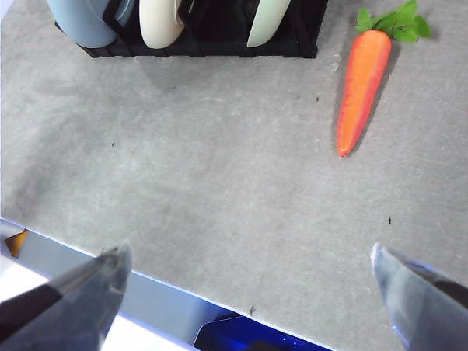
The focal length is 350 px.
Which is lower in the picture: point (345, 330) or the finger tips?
point (345, 330)
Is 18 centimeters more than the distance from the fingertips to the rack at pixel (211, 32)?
no
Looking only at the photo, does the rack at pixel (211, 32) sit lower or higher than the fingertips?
higher
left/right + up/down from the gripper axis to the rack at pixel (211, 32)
left by 6.0 centimeters, up by 9.4 centimeters
